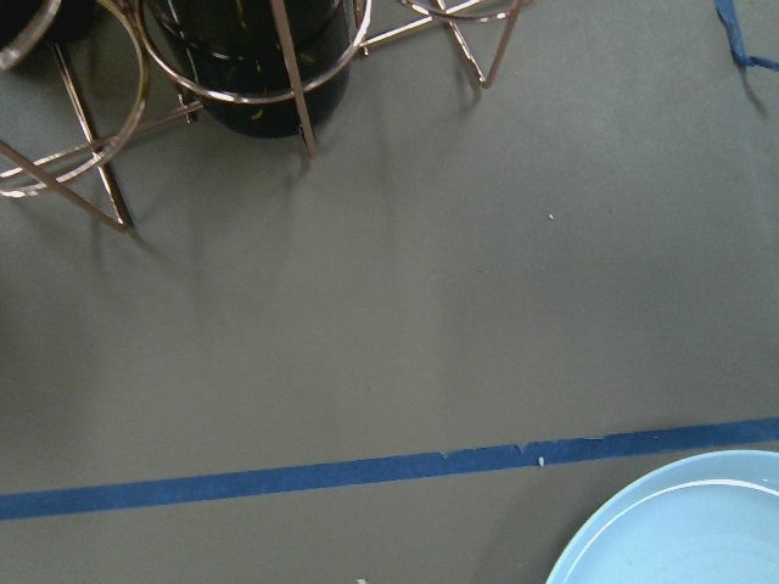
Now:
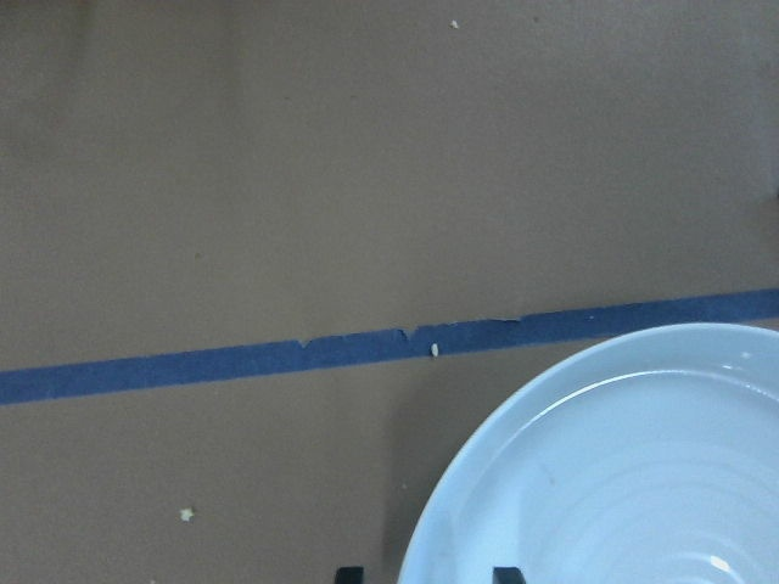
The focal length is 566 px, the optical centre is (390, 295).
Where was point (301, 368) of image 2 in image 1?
[443, 473]
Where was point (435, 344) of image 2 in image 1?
[541, 457]
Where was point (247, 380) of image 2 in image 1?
[405, 482]
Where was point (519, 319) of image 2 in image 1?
[602, 438]
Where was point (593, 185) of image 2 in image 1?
[654, 337]
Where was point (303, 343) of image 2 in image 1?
[445, 455]
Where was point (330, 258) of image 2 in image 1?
[463, 391]
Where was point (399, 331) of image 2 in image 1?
[515, 446]
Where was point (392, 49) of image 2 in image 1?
[505, 234]
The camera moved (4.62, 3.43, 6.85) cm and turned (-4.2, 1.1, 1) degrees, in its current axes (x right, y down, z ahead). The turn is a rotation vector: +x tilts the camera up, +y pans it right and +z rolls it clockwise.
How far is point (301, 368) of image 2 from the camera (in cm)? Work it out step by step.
In image 1: (443, 473)
Lens distortion: small
Without the rotation = (443, 473) rotated by (4.2, -1.1, -1) degrees = (434, 427)
Shift in x = 434 - 301 = 133 px
Pixels from centre = 434 - 390 = 44 px
Depth = (focal length · move right - pixels from centre · move ahead) / shift = (566 · 4.62 - 44 · 6.85) / 133 = (2614.92 - 301.4) / 133 = 2313.52 / 133 = 17.4 cm
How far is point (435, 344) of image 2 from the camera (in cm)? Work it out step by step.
In image 1: (541, 457)
Lens distortion: small
Without the rotation = (541, 457) rotated by (4.2, -1.1, -1) degrees = (529, 410)
Shift in x = 529 - 435 = 94 px
Pixels from centre = 529 - 390 = 139 px
Depth = (focal length · move right - pixels from centre · move ahead) / shift = (566 · 4.62 - 139 · 6.85) / 94 = (2614.92 - 952.15) / 94 = 1662.77 / 94 = 17.7 cm
